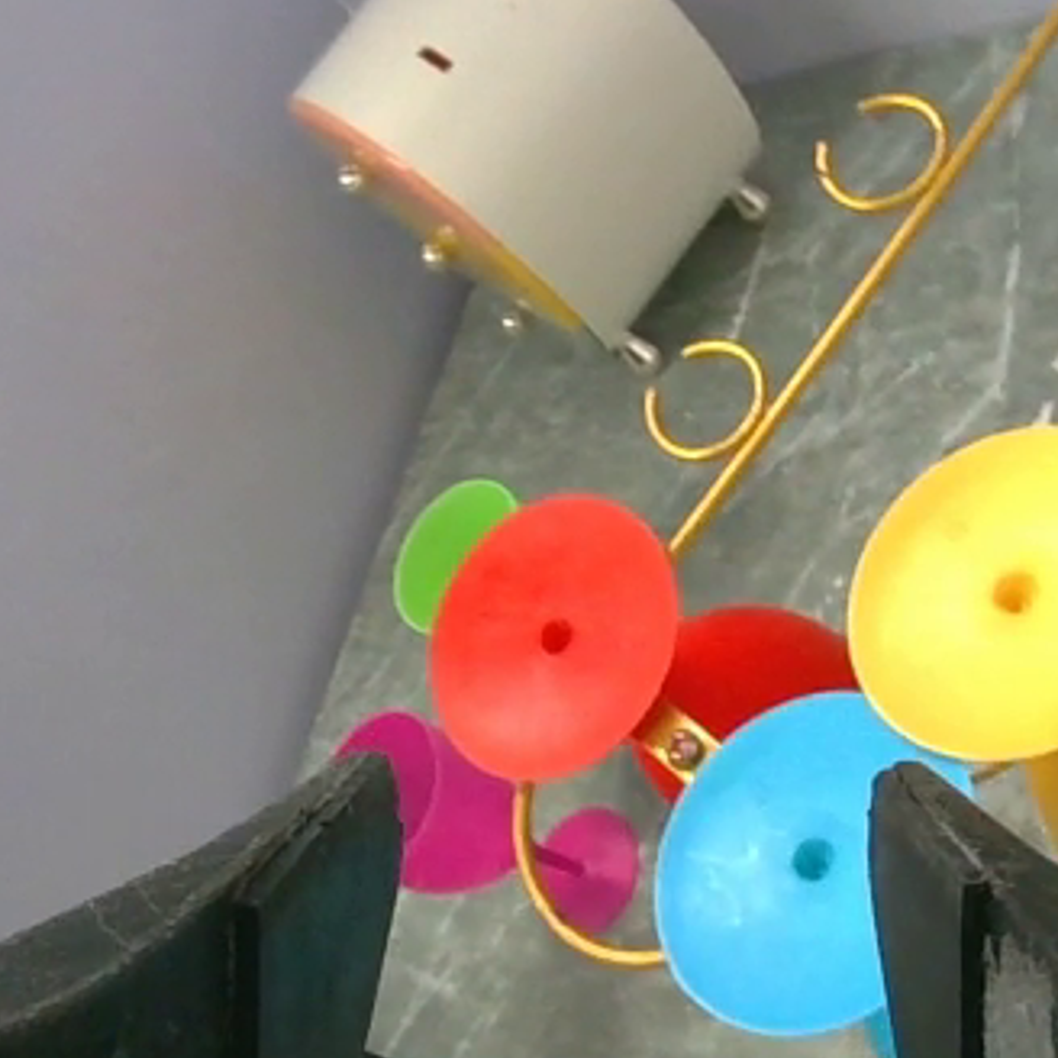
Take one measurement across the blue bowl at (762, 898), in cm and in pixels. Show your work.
Physical size ~ 7.3 cm
Opposite edges: (732, 1021), (862, 698)
Size in pixels = sqrt((862 - 732)**2 + (1021 - 698)**2) = 348 px
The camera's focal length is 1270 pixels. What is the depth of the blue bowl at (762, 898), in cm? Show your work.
Depth = focal length * physical size / size in pixels = 1270 * 7.3 / 348 = 26.6 cm
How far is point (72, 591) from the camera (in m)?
0.811
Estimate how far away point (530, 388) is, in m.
0.920
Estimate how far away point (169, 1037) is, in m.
0.081
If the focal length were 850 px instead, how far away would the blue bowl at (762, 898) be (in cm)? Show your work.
Depth = focal length * physical size / size in pixels = 850 * 7.3 / 348 = 17.8 cm
